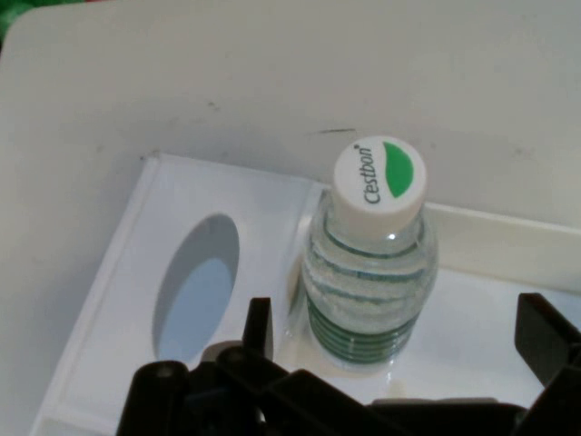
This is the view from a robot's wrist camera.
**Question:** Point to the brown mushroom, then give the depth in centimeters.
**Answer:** not found

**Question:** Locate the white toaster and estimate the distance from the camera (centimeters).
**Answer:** not in frame

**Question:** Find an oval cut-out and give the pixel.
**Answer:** x=195, y=282

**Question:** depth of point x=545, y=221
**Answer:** 37 centimeters

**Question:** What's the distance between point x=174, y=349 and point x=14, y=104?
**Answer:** 27 centimeters

